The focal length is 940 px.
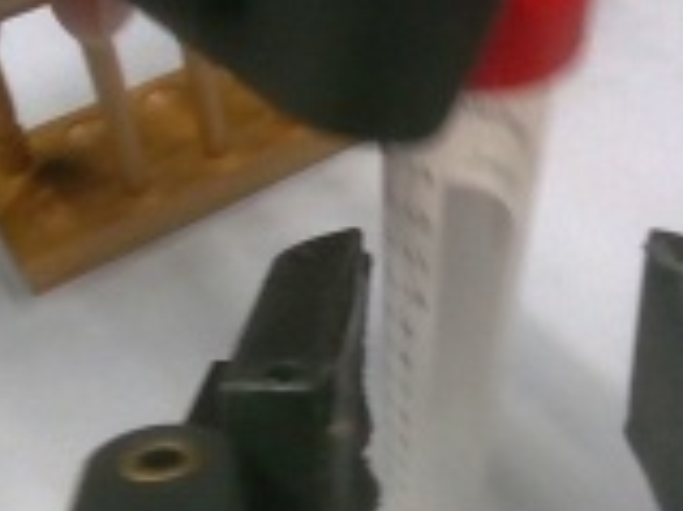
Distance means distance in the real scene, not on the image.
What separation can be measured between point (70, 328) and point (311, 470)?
0.24 meters

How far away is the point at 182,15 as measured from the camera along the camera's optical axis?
7.3 centimetres

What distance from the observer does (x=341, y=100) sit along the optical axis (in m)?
0.07

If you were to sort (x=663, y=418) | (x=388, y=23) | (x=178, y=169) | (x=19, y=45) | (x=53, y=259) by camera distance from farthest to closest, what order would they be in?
(x=19, y=45)
(x=178, y=169)
(x=53, y=259)
(x=663, y=418)
(x=388, y=23)

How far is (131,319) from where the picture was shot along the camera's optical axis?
0.30 meters

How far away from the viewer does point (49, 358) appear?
0.944 feet

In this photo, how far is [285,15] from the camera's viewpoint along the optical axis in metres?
0.07

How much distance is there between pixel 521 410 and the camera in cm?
25.9

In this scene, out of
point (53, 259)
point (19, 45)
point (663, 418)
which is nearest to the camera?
point (663, 418)

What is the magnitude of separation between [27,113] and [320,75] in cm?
33.8

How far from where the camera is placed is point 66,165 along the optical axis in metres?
0.33

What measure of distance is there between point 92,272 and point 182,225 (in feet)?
0.11

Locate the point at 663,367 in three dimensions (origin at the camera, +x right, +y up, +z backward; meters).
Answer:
(0.033, -0.011, -0.093)

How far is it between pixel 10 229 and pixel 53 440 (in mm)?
79

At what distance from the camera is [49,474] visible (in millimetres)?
258

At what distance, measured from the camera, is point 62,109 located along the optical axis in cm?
38.3

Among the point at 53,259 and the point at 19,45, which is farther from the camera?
the point at 19,45

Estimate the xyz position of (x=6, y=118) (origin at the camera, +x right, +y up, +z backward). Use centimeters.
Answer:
(-11.0, 4.5, -31.7)

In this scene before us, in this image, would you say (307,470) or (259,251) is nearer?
(307,470)

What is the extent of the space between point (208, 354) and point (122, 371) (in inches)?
1.00

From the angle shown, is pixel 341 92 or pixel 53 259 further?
pixel 53 259

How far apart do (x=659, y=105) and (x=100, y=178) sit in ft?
0.69

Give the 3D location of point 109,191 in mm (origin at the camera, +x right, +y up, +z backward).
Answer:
(-77, 22, -320)
